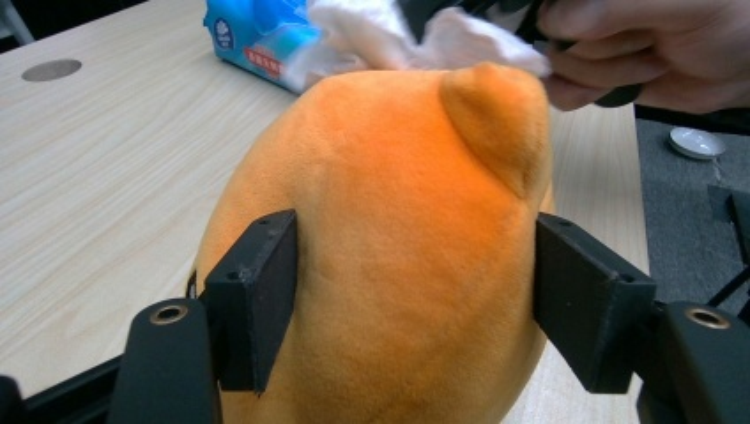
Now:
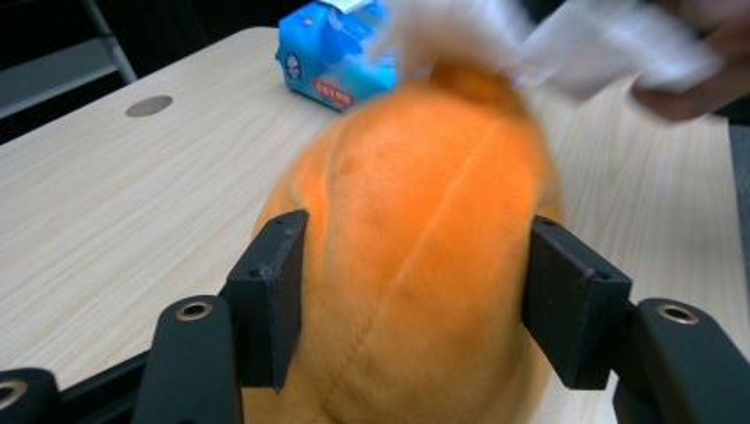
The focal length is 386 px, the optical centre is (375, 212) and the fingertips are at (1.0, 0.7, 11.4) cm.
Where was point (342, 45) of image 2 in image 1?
[276, 11]
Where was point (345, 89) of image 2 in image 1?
[280, 59]
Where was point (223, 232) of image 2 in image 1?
[146, 206]
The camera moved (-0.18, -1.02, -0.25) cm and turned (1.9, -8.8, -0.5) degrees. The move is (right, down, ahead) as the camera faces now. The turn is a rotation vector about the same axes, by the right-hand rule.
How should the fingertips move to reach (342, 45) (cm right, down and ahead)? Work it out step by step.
In image 1: (276, 11)
Lens distortion: small
Without the rotation = (276, 11) rotated by (-1.9, 8.8, 0.5) degrees = (340, 31)
Shift in y = 31 - 45 = -14 px
Pixels from centre = 31 - 212 = -181 px
Depth = (focal length * move down - pixels from centre * move ahead) / shift = (386 * (-1.02) - (-181) * (-0.25)) / (-14) = (-393.72 - 45.25) / (-14) = -438.97 / (-14) = 31.4 cm
Right of the camera = (x - centre x) * depth / focal length = (342 - 375) * 31.4 / 386 = -2.7 cm
Down from the camera = (y - centre y) * depth / focal length = (45 - 212) * 31.4 / 386 = -13.6 cm
Offset = (right, down, depth) - fingertips = (-2.7, -13.6, 31.4) - (1.0, 0.7, 11.4) = (-3.7, -14.3, 20.0) cm
Is that point where the fingertips would close? no
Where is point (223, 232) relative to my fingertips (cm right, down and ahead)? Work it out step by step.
In image 1: (146, 206)
Lens distortion: small
Without the rotation = (146, 206) rotated by (-1.9, 8.8, 0.5) degrees = (220, 217)
Shift in y = 217 - 232 = -15 px
Pixels from centre = 217 - 212 = 5 px
Depth = (focal length * move down - pixels from centre * move ahead) / shift = (386 * (-1.02) - 5 * (-0.25)) / (-15) = (-393.72 - (-1.25)) / (-15) = -392.47 / (-15) = 26.2 cm
Right of the camera = (x - centre x) * depth / focal length = (223 - 375) * 26.2 / 386 = -10.3 cm
Down from the camera = (y - centre y) * depth / focal length = (232 - 212) * 26.2 / 386 = 1.4 cm
Offset = (right, down, depth) - fingertips = (-10.3, 1.4, 26.2) - (1.0, 0.7, 11.4) = (-11.3, 0.7, 14.8) cm
Is that point where the fingertips would close? no
